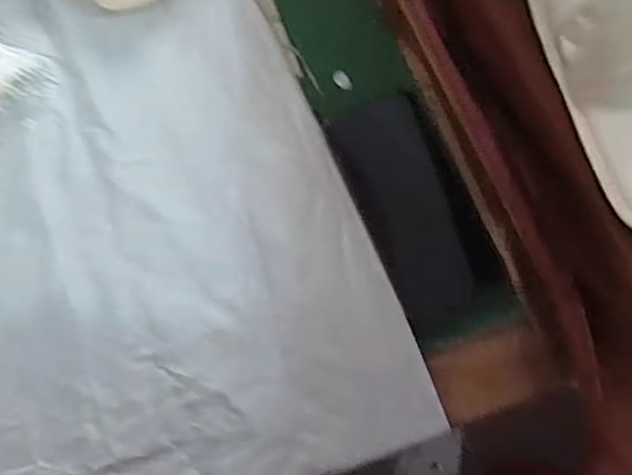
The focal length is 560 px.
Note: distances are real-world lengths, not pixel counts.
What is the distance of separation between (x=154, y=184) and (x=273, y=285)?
4.87 inches

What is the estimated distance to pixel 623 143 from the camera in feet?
1.00

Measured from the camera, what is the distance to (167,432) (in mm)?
378

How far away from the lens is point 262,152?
432mm

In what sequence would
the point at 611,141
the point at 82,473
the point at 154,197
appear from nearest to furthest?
the point at 611,141 → the point at 82,473 → the point at 154,197

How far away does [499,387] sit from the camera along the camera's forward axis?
0.39 m

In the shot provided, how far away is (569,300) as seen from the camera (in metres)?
0.33

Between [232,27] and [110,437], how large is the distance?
1.071 ft

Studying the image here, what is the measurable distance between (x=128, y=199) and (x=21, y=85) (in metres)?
0.14

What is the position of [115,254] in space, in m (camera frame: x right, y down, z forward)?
(-0.148, 0.012, 0.411)

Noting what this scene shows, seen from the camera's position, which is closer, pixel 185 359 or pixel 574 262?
pixel 574 262

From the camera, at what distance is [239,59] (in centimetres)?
45.8

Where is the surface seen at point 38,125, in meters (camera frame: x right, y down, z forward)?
(-0.222, -0.090, 0.439)

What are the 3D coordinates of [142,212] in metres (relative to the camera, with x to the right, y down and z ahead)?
(-0.132, -0.019, 0.423)

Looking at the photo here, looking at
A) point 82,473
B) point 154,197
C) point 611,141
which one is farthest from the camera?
point 154,197

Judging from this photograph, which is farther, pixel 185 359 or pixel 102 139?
pixel 102 139

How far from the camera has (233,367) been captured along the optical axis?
385mm

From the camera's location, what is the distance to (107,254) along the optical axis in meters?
0.41

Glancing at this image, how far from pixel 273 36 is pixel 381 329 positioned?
250mm

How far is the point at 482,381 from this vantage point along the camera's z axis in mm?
394

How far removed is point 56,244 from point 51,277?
0.03 meters

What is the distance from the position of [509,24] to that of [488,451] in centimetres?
72.1

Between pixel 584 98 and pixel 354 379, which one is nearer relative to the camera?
pixel 584 98
